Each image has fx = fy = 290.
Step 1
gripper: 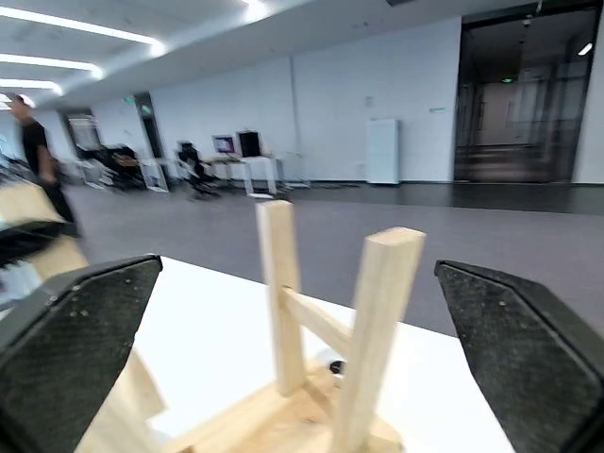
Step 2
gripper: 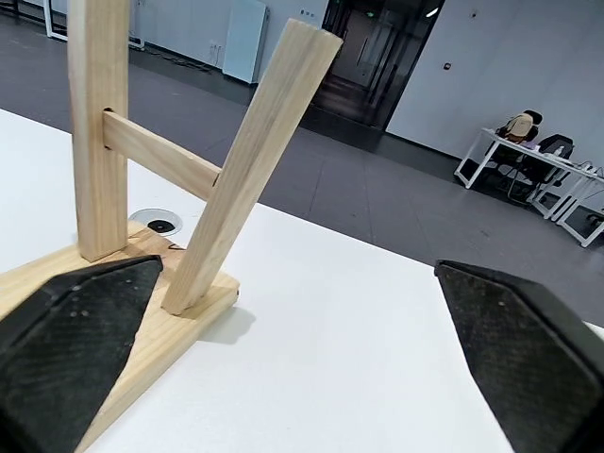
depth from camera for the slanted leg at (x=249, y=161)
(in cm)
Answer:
18 centimetres
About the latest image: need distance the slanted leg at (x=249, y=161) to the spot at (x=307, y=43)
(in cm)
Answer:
7 centimetres
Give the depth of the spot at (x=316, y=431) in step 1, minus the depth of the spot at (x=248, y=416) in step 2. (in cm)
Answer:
7 centimetres
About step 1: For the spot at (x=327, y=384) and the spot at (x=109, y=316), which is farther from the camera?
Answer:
the spot at (x=327, y=384)
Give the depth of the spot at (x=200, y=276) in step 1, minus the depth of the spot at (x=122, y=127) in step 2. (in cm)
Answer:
48 centimetres
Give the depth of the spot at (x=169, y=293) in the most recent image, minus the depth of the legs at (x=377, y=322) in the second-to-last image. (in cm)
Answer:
5 centimetres
